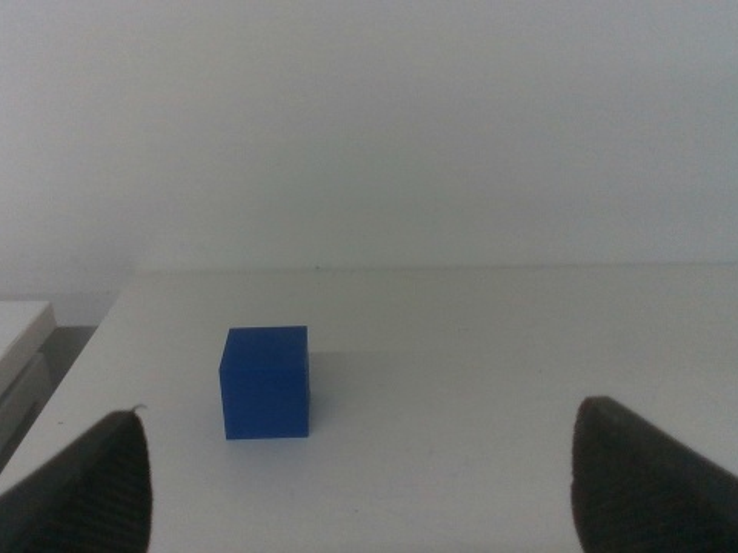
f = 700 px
Input: For the blue cube at [265, 381], is its width over 100 mm? Return a boolean.
Output: False
